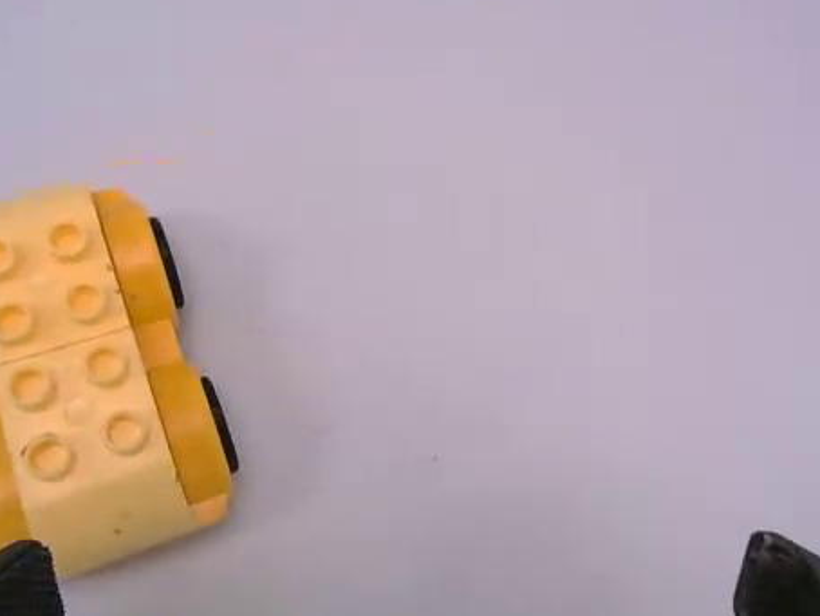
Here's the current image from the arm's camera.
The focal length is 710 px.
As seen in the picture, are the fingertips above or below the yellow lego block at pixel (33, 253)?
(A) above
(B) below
B
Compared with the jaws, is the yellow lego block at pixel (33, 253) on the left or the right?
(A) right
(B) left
B
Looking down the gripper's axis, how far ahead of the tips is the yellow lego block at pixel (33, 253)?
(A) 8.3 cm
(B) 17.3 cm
A
